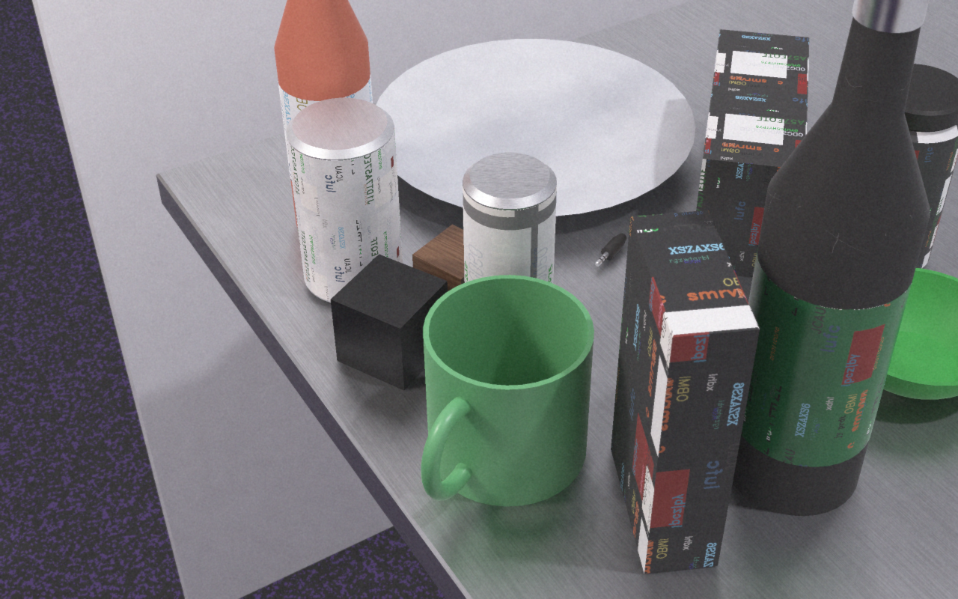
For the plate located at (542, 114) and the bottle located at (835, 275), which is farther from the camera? plate
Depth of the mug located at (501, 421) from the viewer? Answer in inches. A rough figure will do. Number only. 27
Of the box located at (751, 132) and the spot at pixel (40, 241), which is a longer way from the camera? spot at pixel (40, 241)
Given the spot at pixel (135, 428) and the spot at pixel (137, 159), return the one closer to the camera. spot at pixel (137, 159)
